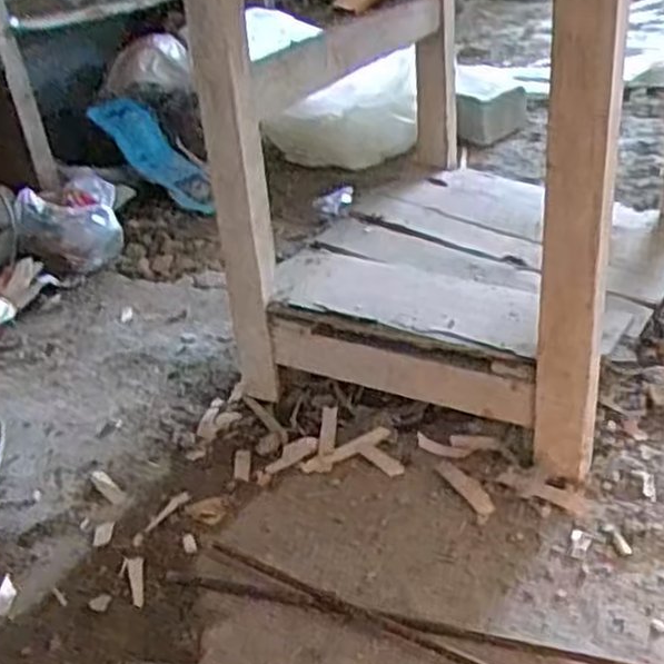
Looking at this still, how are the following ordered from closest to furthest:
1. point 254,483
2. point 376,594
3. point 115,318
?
1. point 376,594
2. point 254,483
3. point 115,318

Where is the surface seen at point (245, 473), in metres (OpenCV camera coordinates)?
(-0.103, 0.168, 1.027)

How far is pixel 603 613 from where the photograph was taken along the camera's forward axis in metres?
0.784

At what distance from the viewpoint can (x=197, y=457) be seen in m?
1.066

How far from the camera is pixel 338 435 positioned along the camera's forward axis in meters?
1.056

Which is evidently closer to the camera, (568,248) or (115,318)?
(568,248)

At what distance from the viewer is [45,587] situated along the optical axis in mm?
890

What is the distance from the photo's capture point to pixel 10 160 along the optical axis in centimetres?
156.4

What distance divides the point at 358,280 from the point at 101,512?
1.386 ft

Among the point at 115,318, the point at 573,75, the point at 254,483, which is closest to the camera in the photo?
the point at 573,75

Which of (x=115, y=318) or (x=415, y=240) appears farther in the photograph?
(x=115, y=318)

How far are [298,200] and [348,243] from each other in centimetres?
69.0

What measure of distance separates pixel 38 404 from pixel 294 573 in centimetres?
51.5

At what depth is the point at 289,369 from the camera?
3.711 ft

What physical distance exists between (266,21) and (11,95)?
68.1cm

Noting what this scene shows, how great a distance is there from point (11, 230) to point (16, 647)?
0.899m

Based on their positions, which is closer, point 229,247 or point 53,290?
point 229,247

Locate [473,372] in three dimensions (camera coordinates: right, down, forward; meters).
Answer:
(0.155, 0.044, 0.960)

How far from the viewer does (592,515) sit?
0.887 metres

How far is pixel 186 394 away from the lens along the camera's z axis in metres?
1.177

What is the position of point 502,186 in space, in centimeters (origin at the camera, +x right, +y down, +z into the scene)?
(27.6, -23.5, 144.0)

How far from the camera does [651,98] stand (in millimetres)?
2110

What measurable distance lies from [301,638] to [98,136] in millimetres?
1311
